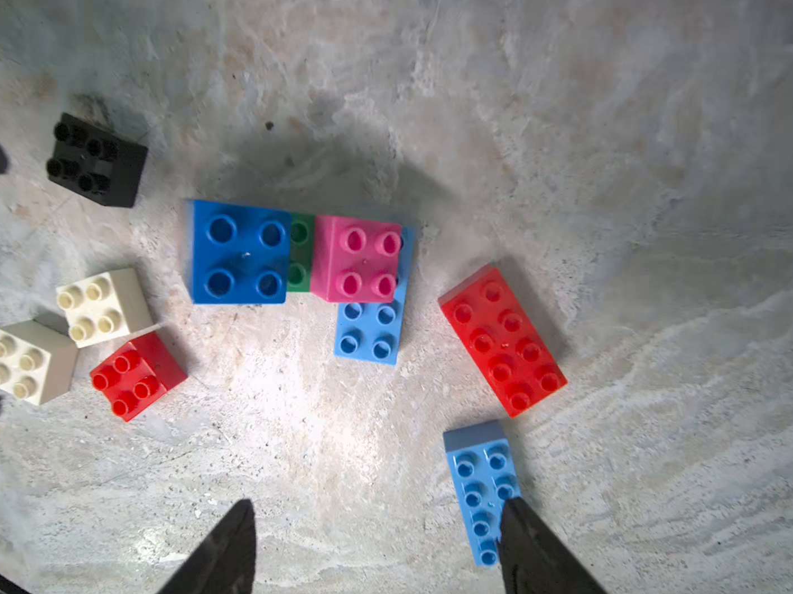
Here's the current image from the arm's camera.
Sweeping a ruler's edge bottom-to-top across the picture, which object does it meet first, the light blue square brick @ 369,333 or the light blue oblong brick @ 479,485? the light blue oblong brick
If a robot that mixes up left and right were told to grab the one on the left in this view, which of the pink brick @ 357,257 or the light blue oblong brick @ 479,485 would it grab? the light blue oblong brick
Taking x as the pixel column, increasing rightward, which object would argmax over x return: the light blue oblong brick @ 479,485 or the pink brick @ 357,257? the light blue oblong brick
